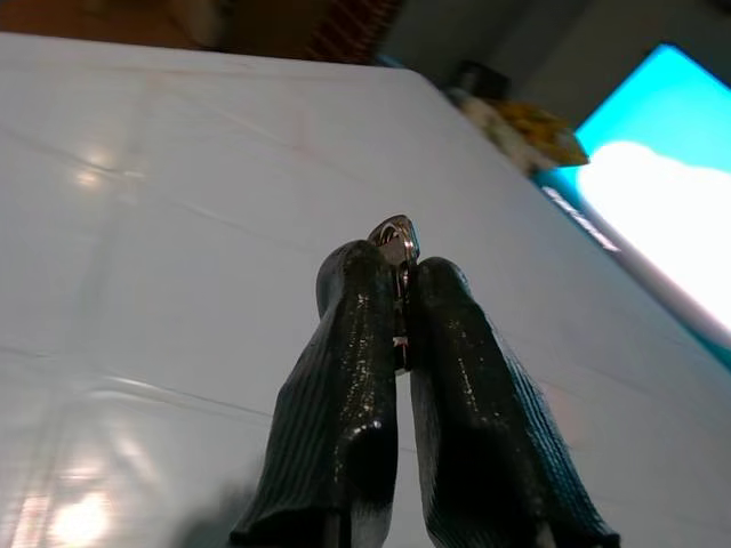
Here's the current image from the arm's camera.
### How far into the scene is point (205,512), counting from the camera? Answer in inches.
6.4

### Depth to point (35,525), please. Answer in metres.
0.137

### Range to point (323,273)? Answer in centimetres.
9.8

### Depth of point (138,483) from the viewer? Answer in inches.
6.2

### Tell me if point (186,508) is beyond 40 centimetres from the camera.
no

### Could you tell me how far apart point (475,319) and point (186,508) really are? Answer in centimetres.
13.9

